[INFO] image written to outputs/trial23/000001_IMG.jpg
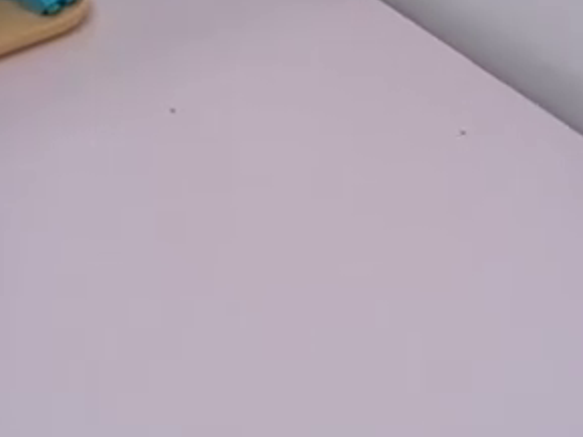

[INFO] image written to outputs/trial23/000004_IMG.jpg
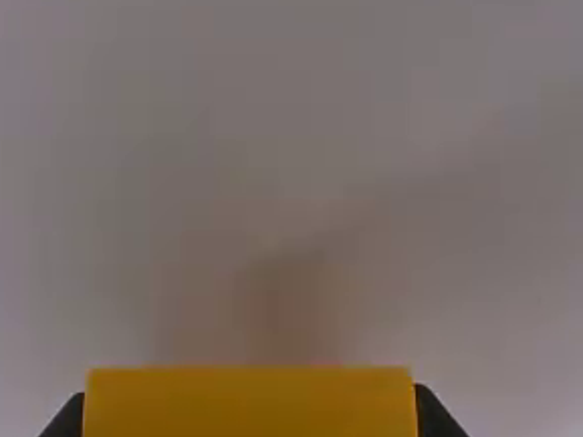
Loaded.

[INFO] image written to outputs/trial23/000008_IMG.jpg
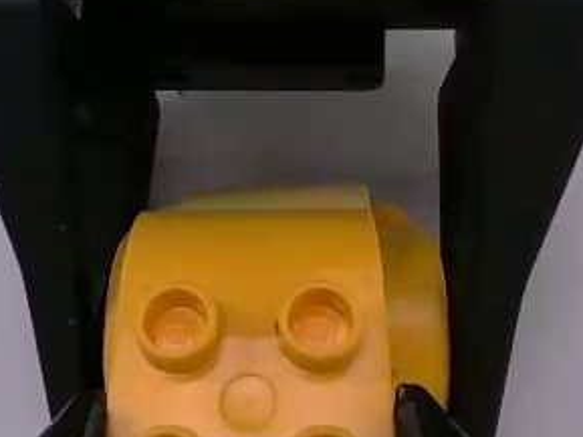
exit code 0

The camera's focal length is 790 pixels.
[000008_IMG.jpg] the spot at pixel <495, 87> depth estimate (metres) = 0.106
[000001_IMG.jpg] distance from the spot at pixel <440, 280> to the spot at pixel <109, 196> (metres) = 0.182
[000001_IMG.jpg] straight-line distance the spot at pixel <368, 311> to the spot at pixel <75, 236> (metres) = 0.157
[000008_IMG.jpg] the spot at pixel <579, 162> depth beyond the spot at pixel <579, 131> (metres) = 0.074
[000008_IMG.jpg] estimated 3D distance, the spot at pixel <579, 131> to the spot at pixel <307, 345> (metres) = 0.047
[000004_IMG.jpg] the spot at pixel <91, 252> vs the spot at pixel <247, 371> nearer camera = spot at pixel <247, 371>
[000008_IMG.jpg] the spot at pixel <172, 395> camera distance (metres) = 0.091
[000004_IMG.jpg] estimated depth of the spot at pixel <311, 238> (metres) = 0.105
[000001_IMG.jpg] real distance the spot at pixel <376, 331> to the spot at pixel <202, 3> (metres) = 0.307
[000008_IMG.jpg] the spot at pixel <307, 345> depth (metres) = 0.093
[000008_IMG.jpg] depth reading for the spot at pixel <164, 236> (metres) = 0.103
